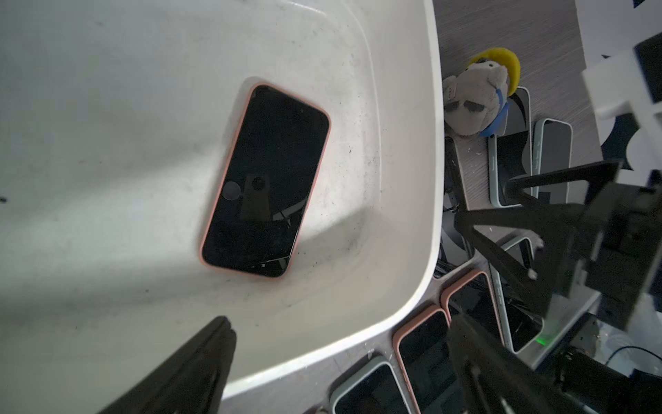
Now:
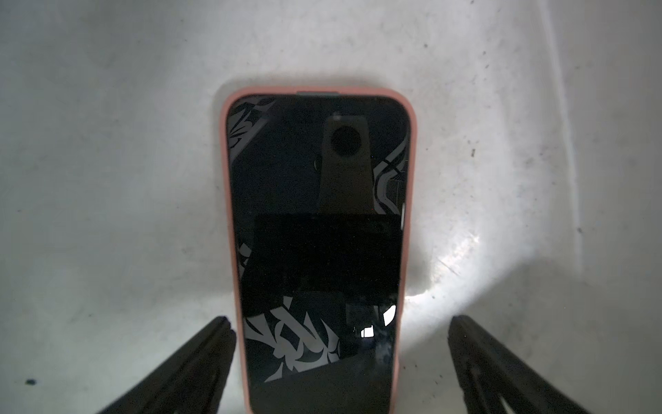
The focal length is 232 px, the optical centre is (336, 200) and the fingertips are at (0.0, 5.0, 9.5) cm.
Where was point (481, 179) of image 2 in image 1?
[351, 164]
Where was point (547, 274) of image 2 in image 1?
[369, 214]
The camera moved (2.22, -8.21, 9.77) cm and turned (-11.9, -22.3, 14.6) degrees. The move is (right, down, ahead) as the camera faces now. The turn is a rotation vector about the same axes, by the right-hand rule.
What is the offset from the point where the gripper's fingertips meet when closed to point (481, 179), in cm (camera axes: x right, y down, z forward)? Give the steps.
Same point in image 1: (351, 164)
Lens distortion: small
Corrected for the turn = (351, 164) rotated by (11.9, 22.3, -14.6) degrees = (434, 90)
Parallax in y = 90 - 179 = -89 px
Pixels from centre = 90 - 200 = -110 px
Depth = (focal length * move down - pixels from centre * move ahead) / parallax = (232 * (-8.21) - (-110) * 9.77) / (-89) = (-1904.72 - (-1074.7)) / (-89) = -830.02 / (-89) = 9.3 cm
Right of the camera = (x - centre x) * depth / focal length = (481 - 336) * 9.3 / 232 = 5.8 cm
Down from the camera = (y - centre y) * depth / focal length = (179 - 200) * 9.3 / 232 = -0.8 cm
From the fingertips = (right, down, depth) - fingertips = (5.8, -0.8, 9.3) - (0.0, 5.0, 9.5) = (5.8, -5.8, -0.2) cm
Between the fingers? no
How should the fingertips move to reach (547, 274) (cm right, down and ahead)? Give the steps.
Same point in image 1: (369, 214)
Lens distortion: small
Corrected for the turn = (369, 214) rotated by (11.9, 22.3, -14.6) degrees = (469, 141)
Parallax in y = 141 - 274 = -133 px
Pixels from centre = 141 - 200 = -59 px
Depth = (focal length * move down - pixels from centre * move ahead) / parallax = (232 * (-8.21) - (-59) * 9.77) / (-133) = (-1904.72 - (-576.43)) / (-133) = -1328.29 / (-133) = 10.0 cm
Right of the camera ~ 9.2 cm
Down from the camera ~ 3.0 cm
From the fingertips = (right, down, depth) - fingertips = (9.2, 3.0, 10.0) - (0.0, 5.0, 9.5) = (9.2, -2.0, 0.5) cm
Between the fingers? no
